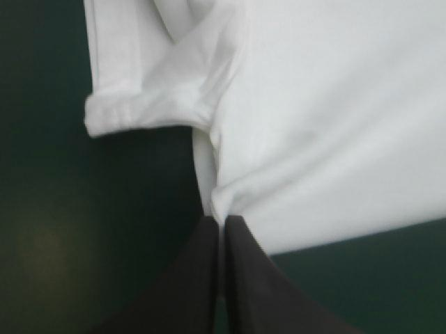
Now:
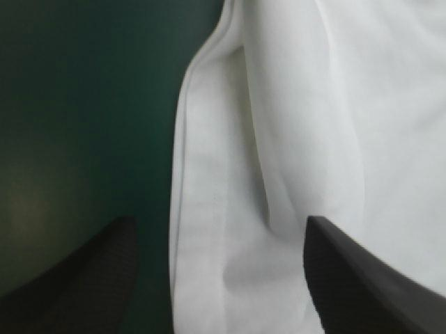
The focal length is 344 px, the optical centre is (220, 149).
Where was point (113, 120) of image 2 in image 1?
[32, 35]
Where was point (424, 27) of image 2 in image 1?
out of view
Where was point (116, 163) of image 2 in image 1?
[39, 73]
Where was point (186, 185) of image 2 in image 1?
[106, 83]
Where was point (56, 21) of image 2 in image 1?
out of view
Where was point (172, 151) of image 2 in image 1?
[89, 56]
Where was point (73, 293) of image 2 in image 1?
on the gripper
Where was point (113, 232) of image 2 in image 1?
on the gripper
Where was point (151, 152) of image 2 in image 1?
[70, 59]
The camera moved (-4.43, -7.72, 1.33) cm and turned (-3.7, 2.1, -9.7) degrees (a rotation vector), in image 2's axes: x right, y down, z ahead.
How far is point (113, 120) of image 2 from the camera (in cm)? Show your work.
Match in image 1: (32, 35)
Lens distortion: small
Corrected for the turn = (32, 35) rotated by (3.7, -2.1, 9.7) degrees = (35, -26)
Disparity in y = -26 - 120 = -146 px
Pixels from centre = -26 - 149 = -175 px
Depth = (focal length · move down - pixels from centre · move ahead) / disparity = (344 · (-7.72) - (-175) · 1.33) / (-146) = (-2655.68 - (-232.75)) / (-146) = -2422.93 / (-146) = 16.6 cm
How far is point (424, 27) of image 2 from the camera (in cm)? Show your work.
Match in image 1: out of view, so can't triangulate
Depth ≈ 19.1 cm
